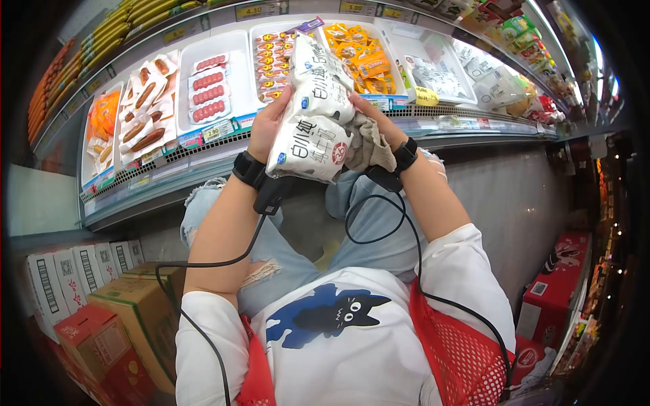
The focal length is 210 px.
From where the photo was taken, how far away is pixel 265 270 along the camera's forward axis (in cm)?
37.5

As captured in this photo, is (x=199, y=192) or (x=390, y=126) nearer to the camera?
(x=390, y=126)

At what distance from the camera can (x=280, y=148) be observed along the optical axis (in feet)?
0.72

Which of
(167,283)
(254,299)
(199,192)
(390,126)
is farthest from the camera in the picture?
(167,283)

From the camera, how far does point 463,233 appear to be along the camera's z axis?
307mm

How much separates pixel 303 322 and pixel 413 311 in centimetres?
17.0

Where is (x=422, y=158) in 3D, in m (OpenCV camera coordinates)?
(0.166, -0.083, 0.320)

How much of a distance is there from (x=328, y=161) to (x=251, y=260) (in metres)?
0.23

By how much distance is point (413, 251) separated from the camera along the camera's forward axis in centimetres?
43.0

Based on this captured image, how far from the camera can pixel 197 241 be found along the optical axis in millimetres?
277

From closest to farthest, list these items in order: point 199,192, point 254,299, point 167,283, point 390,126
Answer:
point 390,126
point 199,192
point 254,299
point 167,283

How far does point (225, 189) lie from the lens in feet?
0.90

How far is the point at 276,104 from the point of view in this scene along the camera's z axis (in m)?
0.24

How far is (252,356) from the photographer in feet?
0.76

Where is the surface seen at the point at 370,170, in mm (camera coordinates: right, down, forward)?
(73, -60, 331)

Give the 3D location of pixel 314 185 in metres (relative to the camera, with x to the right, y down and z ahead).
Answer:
(-0.052, -0.104, 1.010)

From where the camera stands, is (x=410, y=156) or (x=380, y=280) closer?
(x=410, y=156)

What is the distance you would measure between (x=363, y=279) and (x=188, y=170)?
0.50 metres

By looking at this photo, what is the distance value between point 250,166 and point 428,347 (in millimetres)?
327

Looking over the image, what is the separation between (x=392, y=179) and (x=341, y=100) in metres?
0.16

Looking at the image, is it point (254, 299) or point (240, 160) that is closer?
point (240, 160)

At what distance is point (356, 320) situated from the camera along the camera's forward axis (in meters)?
0.25

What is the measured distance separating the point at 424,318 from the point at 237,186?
32.3 cm
